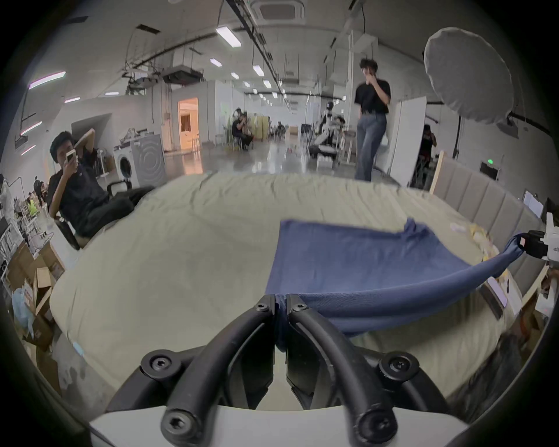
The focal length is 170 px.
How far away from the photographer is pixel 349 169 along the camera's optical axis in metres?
3.365

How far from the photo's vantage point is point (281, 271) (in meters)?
0.352

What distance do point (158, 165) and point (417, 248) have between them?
112.85 inches

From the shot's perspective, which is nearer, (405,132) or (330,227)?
(330,227)

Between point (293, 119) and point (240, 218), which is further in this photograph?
point (293, 119)

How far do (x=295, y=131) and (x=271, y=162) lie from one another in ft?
12.857

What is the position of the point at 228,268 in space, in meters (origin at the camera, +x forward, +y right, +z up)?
(0.351, -0.114, -0.098)

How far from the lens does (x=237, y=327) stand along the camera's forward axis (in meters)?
0.067

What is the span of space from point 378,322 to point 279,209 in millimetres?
508

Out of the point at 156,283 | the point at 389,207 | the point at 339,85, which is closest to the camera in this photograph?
the point at 156,283

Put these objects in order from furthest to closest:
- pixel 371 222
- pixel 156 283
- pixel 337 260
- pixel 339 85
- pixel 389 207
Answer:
1. pixel 339 85
2. pixel 389 207
3. pixel 371 222
4. pixel 337 260
5. pixel 156 283

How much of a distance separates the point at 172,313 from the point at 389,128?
4.459 meters

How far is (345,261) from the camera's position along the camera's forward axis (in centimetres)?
38.2

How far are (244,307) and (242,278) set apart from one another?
72 millimetres

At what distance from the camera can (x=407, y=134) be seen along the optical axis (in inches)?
85.17

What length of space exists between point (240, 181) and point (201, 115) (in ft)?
22.752

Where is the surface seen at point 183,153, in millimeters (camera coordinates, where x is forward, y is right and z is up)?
(5133, -3549, 2645)

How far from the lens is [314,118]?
6026 millimetres

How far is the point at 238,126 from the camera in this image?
4.214 metres

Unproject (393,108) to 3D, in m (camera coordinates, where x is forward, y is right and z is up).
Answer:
(2.540, 2.562, 2.601)

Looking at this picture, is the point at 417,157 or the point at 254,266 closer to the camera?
the point at 254,266

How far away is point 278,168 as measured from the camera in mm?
3229

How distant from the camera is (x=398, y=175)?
262.3 centimetres
